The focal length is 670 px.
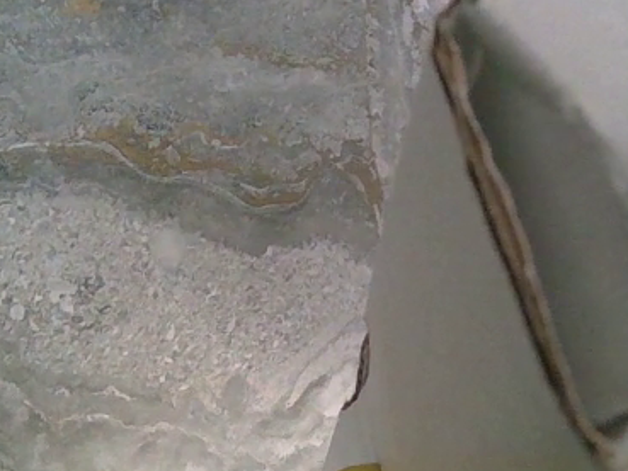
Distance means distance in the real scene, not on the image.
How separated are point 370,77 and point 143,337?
14.2cm

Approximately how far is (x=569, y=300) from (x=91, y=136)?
0.575ft

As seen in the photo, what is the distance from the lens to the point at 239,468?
0.23m

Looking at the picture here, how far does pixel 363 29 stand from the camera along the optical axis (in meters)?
0.28

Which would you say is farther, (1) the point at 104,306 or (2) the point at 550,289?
(1) the point at 104,306

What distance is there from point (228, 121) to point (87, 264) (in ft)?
0.22

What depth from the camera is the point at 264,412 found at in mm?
236

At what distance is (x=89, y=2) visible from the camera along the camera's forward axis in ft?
0.66

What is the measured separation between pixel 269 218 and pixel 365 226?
0.05m

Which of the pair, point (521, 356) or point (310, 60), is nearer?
point (521, 356)

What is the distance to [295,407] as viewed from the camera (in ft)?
0.81

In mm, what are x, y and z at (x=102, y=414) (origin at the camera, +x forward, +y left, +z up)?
(197, 60, -51)

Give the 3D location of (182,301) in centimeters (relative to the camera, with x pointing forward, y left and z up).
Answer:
(21.6, 4.1, -2.1)

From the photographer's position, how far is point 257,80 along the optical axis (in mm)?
239

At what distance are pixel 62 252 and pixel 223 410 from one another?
7.4 centimetres

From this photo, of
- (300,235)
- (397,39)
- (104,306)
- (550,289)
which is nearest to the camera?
(550,289)

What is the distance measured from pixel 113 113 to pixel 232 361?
0.09 m

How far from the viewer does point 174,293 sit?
8.43 inches

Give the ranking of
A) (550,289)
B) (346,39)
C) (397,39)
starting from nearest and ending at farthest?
1. (550,289)
2. (346,39)
3. (397,39)

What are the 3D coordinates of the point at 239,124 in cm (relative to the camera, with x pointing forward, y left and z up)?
(23.4, 2.5, 3.8)

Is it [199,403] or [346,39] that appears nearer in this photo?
[199,403]

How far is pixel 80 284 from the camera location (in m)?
0.20

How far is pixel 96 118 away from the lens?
20.0cm
